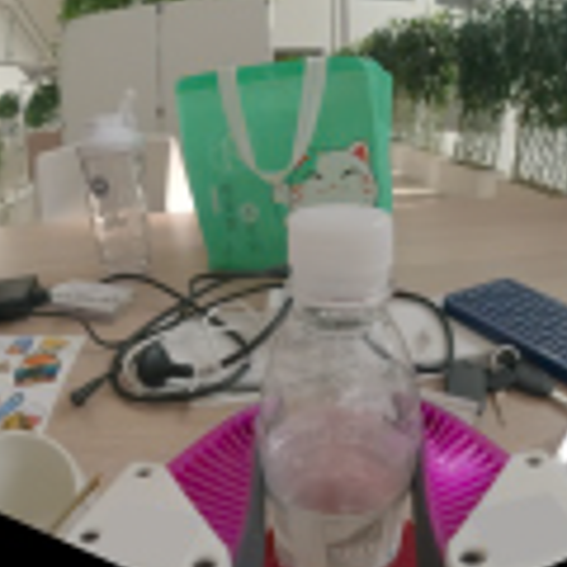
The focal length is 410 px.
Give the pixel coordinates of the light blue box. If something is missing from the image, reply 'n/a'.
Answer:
n/a
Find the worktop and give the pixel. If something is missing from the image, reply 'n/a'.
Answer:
(x=517, y=248)
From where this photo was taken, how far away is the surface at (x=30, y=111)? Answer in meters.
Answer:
2.38
